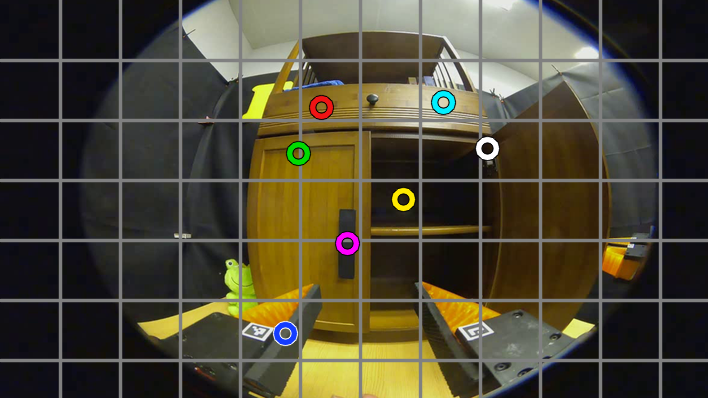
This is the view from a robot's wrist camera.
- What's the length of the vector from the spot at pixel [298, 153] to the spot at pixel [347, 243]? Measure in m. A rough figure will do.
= 0.24
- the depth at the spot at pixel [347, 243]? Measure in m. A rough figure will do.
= 0.35
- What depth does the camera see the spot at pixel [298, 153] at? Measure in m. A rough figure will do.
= 0.41
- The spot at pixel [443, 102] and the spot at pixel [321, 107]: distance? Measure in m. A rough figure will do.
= 0.30
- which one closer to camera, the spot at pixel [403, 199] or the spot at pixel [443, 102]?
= spot at pixel [443, 102]
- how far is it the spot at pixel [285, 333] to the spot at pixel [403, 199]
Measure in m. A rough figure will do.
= 0.72
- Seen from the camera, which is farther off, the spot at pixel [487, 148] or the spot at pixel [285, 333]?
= spot at pixel [487, 148]
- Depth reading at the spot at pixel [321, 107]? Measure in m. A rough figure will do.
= 0.42
